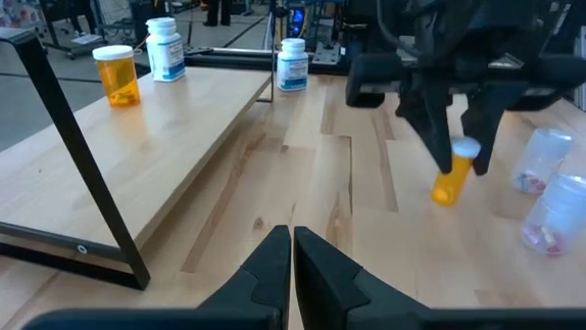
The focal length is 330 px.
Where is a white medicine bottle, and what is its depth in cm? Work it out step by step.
Location: (162, 41)
Endpoints: (160, 17), (169, 81)
Apparent span = √((169 − 160)² + (81 − 17)²) = 65 px
Physical span ≈ 9.9 cm
Depth = focal length × physical span / apparent span = 330 × 9.9 / 65 = 50.3 cm
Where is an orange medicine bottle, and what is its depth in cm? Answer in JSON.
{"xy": [448, 185], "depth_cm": 34.9}
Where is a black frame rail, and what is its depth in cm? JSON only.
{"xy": [19, 37], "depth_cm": 13.8}
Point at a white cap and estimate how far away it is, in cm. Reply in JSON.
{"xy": [110, 52], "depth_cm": 44.7}
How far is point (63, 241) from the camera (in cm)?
26.4
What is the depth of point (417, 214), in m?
0.366
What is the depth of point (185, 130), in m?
0.416
